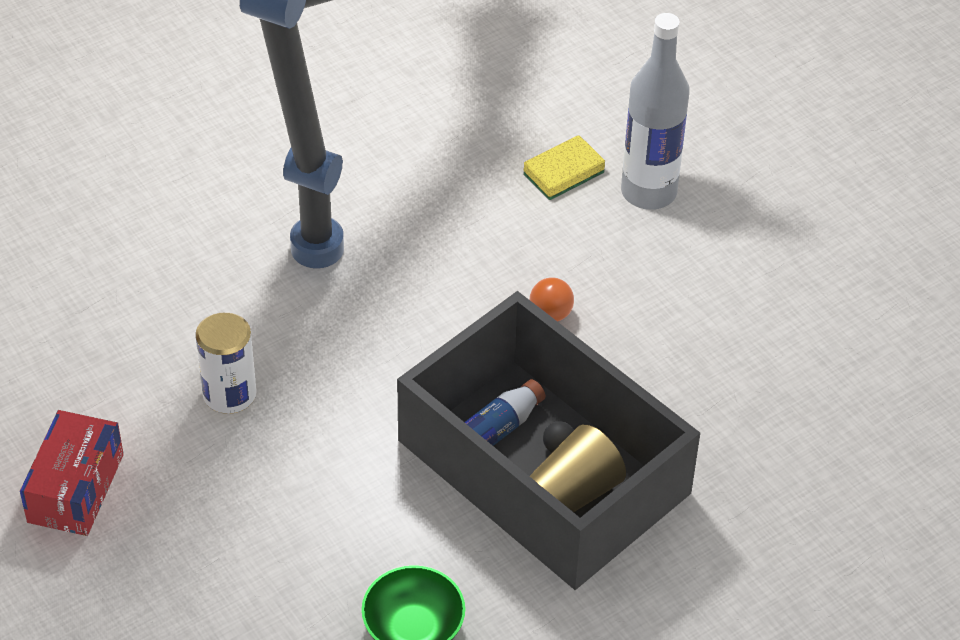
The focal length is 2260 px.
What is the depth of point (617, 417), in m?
2.707
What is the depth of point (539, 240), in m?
2.961
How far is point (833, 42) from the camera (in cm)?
321.7
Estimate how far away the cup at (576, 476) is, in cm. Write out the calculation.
Physical size ~ 9.5 cm
Edge pixels: (556, 498), (611, 442)
Size in pixels = sqrt((611 - 556)**2 + (498 - 442)**2) = 78 px
Depth = focal length * physical size / size in pixels = 2260 * 9.5 / 78 = 275.3 cm
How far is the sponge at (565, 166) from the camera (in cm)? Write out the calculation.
Physical size ~ 9.8 cm
Edge pixels: (532, 183), (595, 152)
Size in pixels = sqrt((595 - 532)**2 + (183 - 152)**2) = 70 px
Depth = focal length * physical size / size in pixels = 2260 * 9.8 / 70 = 316.4 cm
